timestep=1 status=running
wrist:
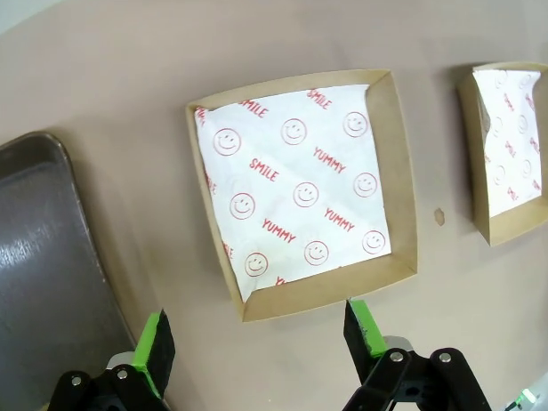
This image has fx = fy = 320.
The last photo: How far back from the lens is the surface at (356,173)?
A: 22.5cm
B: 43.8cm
A
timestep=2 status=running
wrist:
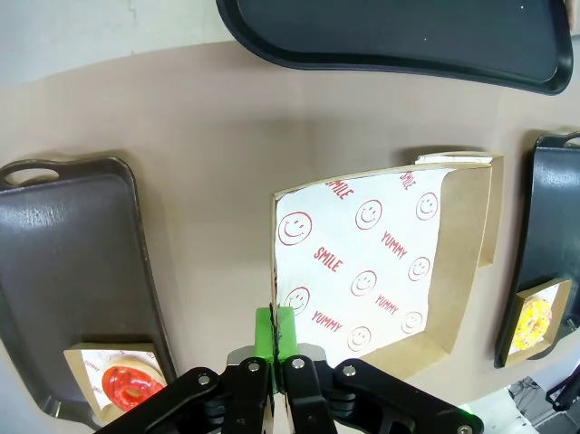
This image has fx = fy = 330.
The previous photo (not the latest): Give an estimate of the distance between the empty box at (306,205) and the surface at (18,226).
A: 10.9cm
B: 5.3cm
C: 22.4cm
C
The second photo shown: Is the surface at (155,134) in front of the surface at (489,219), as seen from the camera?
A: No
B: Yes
B
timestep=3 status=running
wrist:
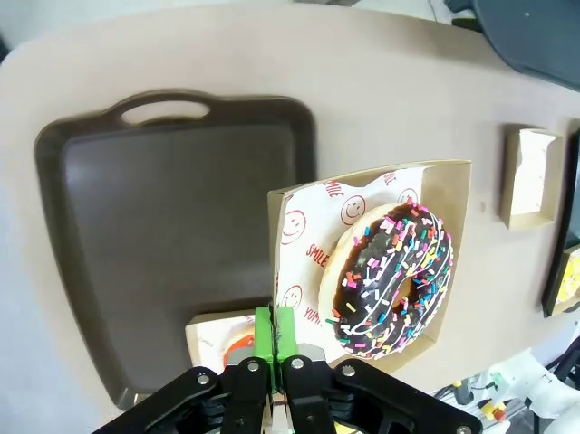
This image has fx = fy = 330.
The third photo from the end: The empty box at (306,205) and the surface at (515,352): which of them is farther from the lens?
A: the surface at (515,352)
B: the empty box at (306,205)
A
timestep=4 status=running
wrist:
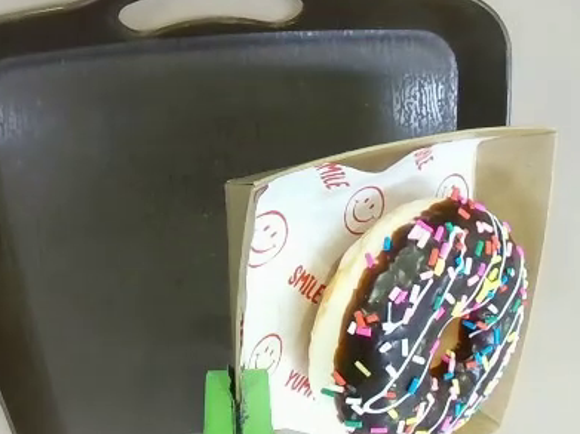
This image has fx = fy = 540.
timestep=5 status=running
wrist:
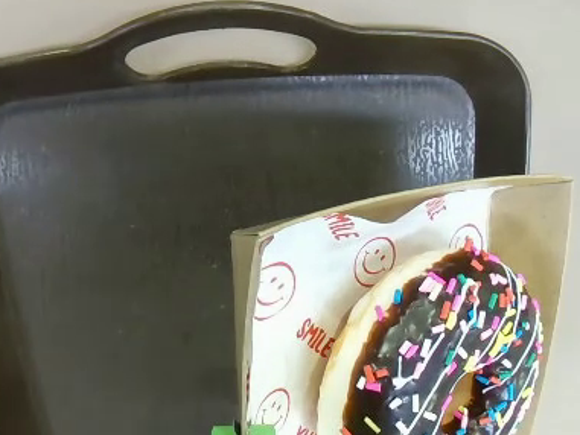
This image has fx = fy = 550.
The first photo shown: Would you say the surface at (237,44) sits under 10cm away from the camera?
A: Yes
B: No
B
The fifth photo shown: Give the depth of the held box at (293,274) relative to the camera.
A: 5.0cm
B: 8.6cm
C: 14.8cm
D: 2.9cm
C
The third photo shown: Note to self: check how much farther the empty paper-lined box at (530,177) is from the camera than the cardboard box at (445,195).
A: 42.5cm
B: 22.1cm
B
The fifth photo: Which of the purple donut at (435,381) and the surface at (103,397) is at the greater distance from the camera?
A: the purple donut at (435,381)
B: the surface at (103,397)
B
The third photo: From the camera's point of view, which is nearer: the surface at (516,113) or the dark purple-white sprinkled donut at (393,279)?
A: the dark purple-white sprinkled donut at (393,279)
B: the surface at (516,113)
A
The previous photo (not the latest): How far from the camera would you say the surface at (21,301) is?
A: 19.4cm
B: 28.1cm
B
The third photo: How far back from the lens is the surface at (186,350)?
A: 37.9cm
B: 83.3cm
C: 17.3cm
A
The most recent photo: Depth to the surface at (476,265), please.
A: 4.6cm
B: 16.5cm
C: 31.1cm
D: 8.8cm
B
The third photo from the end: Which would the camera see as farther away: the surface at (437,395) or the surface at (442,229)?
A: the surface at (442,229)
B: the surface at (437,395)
B
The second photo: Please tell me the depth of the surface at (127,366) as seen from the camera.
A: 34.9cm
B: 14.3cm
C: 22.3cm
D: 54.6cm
A
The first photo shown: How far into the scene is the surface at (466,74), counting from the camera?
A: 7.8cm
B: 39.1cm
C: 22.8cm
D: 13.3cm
C
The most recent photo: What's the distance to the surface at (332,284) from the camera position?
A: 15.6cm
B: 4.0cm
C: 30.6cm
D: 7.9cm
A
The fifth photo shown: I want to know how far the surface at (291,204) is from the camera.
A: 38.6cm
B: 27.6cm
B
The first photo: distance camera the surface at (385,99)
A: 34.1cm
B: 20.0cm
B
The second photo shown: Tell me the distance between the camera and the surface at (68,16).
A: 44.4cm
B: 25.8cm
B
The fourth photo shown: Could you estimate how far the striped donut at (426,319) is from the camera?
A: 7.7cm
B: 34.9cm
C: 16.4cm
C
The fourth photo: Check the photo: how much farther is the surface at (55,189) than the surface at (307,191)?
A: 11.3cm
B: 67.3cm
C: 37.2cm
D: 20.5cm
A
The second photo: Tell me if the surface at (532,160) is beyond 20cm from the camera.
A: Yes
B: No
A
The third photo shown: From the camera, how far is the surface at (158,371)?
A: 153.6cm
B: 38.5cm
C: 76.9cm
B
